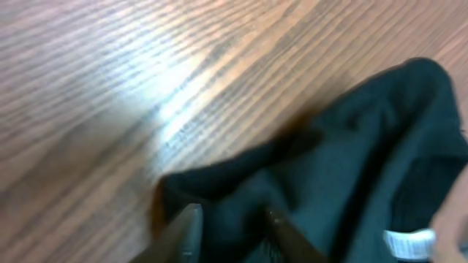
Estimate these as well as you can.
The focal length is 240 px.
Looking at the image, how far left or right of the fingertips is the black fabric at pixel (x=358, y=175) in centimeters? Round it. Reply in plain English. For the fingers to line up with the black fabric, the hand should shift 9 cm right.
Is the white label left or right of the robot hand? Reply in plain English. Relative to the gripper, the white label is on the right.
How far is the white label in front of your fingers, counting only the direction they point in centimeters? Round it. Reply in plain English. In the gripper's forward direction, the gap from the tips to the white label measures 7 cm.
